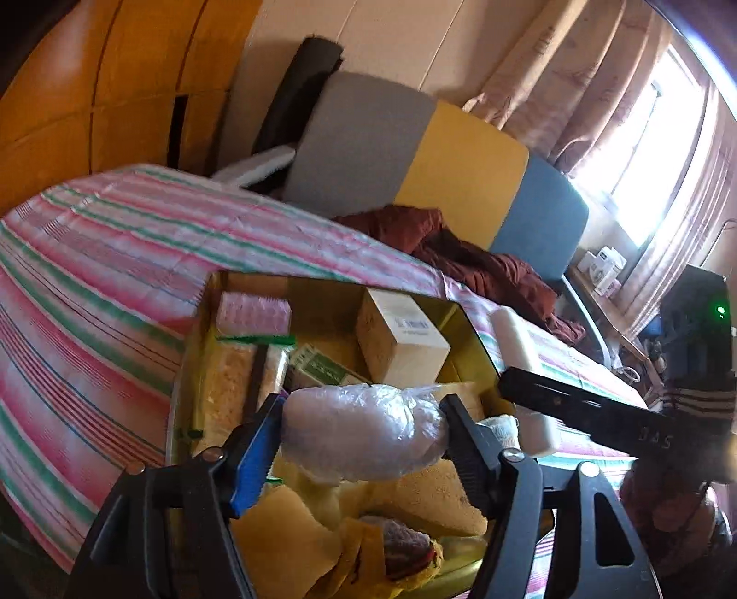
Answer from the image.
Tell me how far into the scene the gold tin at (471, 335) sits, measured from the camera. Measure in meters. That's 0.30 m.
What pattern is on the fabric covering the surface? Colourful stripes
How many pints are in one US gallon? Eight pints
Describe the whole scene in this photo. A black gripper holds a clear, plastic-wrapped item above an open gold container filled with assorted objects. The container rests on striped fabric, and behind it are a chair with a grey, yellow and blue back and a dark reddish-brown cloth. Curtains hang beside a bright window on the right.
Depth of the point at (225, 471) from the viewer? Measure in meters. Approximately 0.07 m.
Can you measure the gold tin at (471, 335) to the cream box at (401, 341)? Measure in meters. My estimate is 0.13 m.
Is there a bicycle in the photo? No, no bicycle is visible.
